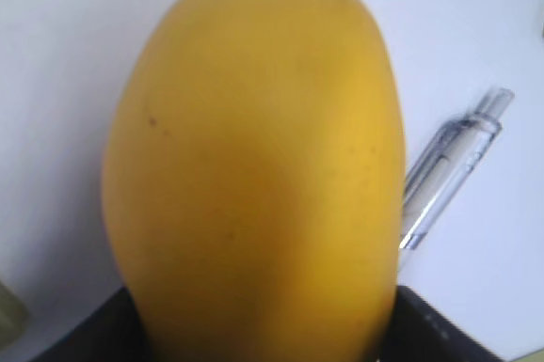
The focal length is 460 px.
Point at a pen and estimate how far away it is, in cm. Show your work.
Pixel: (463, 140)
Opposite edges: (421, 155), (461, 184)
Apparent size = √((461 − 421)² + (184 − 155)²) = 49 px
Actual size ≈ 1.5 cm
Distance from the camera = focal length × actual size ÷ apparent size = 460 × 1.5 ÷ 49 = 14.1 cm
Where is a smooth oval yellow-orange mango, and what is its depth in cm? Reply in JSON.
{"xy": [253, 163], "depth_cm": 7.0}
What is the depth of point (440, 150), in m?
0.143
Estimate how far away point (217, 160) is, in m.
0.070
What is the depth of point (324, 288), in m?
0.078
